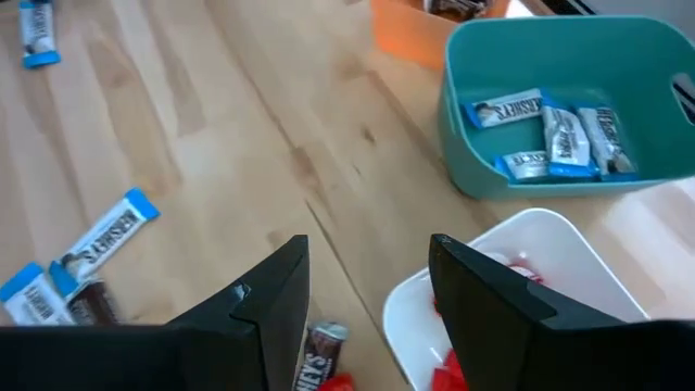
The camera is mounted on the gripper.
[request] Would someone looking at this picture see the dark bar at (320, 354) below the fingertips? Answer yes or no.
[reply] yes
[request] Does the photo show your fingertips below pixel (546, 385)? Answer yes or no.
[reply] no
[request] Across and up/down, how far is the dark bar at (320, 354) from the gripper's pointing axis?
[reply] left 2.8 centimetres; down 14.5 centimetres
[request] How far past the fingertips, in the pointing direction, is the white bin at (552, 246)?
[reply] 11.8 centimetres
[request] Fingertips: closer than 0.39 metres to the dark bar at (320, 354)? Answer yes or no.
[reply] yes
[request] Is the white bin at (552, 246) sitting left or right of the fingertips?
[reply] right
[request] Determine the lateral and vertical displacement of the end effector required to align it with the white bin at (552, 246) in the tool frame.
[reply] right 13.2 centimetres; down 6.4 centimetres
